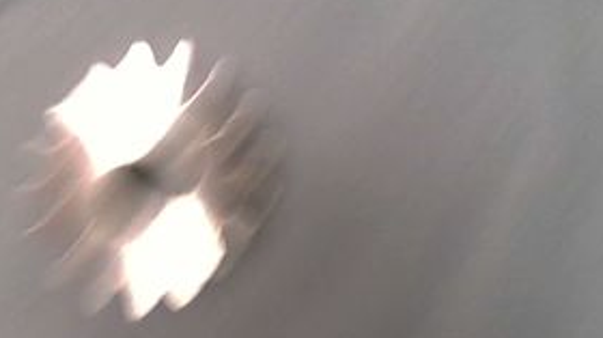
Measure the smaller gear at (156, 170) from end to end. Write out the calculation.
True size ≈ 6.5 cm
Endpoints: (55, 273), (236, 91)
Size in pixels = √((236 - 55)² + (273 - 91)²) = 257 px
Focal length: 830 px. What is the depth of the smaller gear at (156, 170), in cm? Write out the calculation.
Distance = focal length × true size / size in pixels = 830 × 6.5 / 257 = 21.0 cm
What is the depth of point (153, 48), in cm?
19.7
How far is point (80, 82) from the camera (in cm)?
19.8
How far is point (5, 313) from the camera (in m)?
0.215
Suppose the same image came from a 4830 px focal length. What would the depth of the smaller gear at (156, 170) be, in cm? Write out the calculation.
Distance = focal length × true size / size in pixels = 4830 × 6.5 / 257 = 122.2 cm
